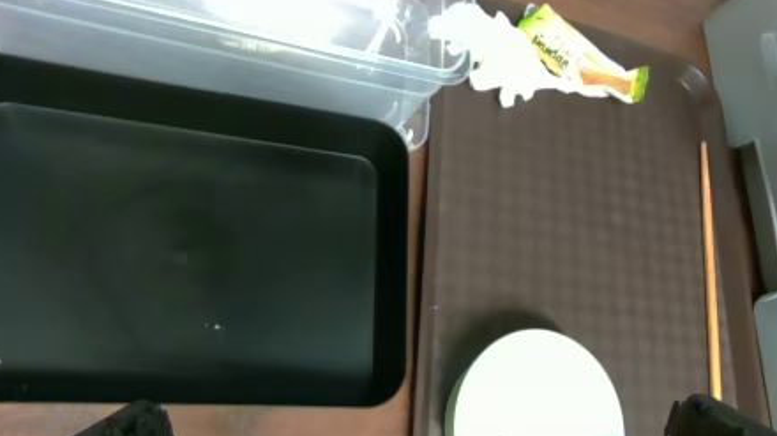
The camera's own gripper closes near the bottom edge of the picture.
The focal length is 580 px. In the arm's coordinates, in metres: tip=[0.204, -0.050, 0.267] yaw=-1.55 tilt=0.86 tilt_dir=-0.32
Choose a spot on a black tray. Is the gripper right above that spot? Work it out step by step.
Black tray: at (140, 249)
Spot straight below the gripper: (244, 426)
Error right in the picture ≈ -0.073 m
Error up in the picture ≈ 0.102 m
Picture right, in the arm's axes = (cos(yaw), sin(yaw)) = (cos(-1.55), sin(-1.55)) = (0.021, -1.000)
Picture up, in the arm's axes = (-sin(yaw), cos(yaw)) = (1.000, 0.021)
Move = error right × picture right + error up × picture up = -0.073 × (0.021, -1.000) + 0.102 × (1.000, 0.021) = (0.100, 0.075) m
New position = tip + move = (0.204, -0.050) + (0.100, 0.075) = (0.304, 0.025) m
Distance to move = √(0.100² + 0.075²) = 0.125 m
Lined up (within 0.02 m)? 0.125 ≥ 0.02, so no
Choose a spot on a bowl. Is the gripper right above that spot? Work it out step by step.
Bowl: at (532, 419)
Spot straight below the gripper: (244, 426)
Error right in the picture ≈ 0.185 m
Error up in the picture ≈ 0.007 m
Picture right, in the arm's axes = (cos(yaw), sin(yaw)) = (cos(-1.55), sin(-1.55)) = (0.021, -1.000)
Picture up, in the arm's axes = (-sin(yaw), cos(yaw)) = (1.000, 0.021)
Move = error right × picture right + error up × picture up = 0.185 × (0.021, -1.000) + 0.007 × (1.000, 0.021) = (0.011, -0.185) m
New position = tip + move = (0.204, -0.050) + (0.011, -0.185) = (0.215, -0.235) m
Distance to move = √(0.011² + (-0.185)²) = 0.185 m
Lined up (within 0.02 m)? 0.185 ≥ 0.02, so no
